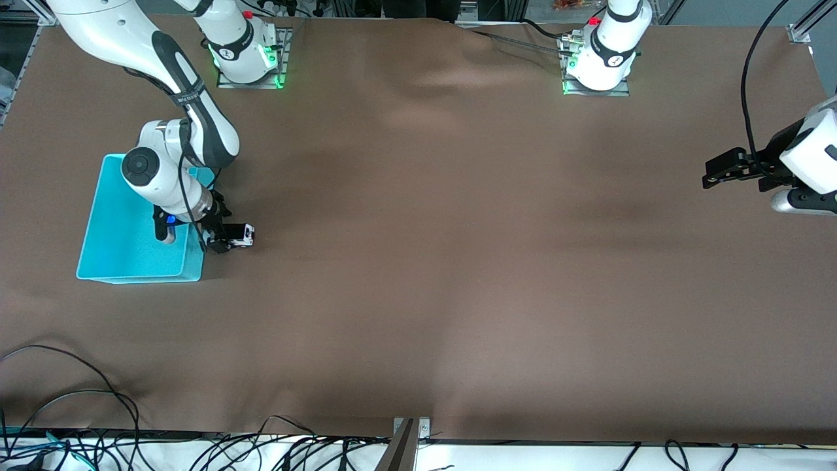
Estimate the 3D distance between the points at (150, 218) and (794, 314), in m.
1.643
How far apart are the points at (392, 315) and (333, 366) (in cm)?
17.9
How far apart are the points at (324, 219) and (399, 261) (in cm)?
23.0
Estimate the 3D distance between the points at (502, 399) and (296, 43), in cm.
115.8
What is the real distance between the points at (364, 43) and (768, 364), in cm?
135.5
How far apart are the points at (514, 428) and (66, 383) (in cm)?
104.4
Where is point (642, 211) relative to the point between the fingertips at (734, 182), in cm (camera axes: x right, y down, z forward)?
8.4, 2.1, 44.2
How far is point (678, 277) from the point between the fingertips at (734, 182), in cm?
45.4
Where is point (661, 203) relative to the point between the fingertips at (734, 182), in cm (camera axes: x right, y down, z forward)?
13.7, -0.2, 44.6
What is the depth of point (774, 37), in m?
1.313
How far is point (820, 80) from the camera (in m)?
1.274
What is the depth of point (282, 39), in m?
1.298
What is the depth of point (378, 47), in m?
1.277
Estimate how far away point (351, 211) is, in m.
1.127
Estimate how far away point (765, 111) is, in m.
1.231
